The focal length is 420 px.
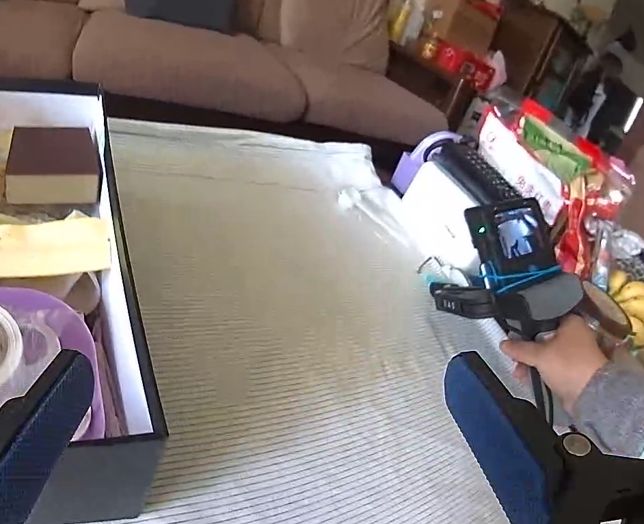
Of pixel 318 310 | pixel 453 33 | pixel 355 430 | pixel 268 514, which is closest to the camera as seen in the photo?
pixel 268 514

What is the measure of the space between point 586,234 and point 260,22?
4.550 feet

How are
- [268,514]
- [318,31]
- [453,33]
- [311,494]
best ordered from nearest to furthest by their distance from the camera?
1. [268,514]
2. [311,494]
3. [318,31]
4. [453,33]

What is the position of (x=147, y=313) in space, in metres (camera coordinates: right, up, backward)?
(-0.134, -0.042, -0.305)

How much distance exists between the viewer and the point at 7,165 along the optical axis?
22.1 cm

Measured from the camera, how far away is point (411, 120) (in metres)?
1.354

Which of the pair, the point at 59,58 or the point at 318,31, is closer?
the point at 59,58

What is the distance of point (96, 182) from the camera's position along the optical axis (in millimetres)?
254

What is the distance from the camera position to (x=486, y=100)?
2063 mm

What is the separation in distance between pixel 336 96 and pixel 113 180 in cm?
105.7

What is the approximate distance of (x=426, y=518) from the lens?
263mm

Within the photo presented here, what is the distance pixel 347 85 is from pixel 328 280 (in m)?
0.977

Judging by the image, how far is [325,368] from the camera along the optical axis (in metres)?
0.342

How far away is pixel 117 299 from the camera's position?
0.205 m

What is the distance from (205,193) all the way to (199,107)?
24.28 inches

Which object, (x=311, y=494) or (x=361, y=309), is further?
(x=361, y=309)

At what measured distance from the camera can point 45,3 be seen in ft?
2.926

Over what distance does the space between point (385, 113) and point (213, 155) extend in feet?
2.963

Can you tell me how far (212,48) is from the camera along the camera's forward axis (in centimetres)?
99.3

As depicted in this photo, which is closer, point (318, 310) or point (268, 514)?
point (268, 514)

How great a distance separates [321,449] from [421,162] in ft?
1.609

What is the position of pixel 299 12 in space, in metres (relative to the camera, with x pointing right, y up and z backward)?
(-0.060, 0.918, -1.367)

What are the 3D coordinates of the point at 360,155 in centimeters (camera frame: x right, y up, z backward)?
(6.2, 16.4, -64.0)
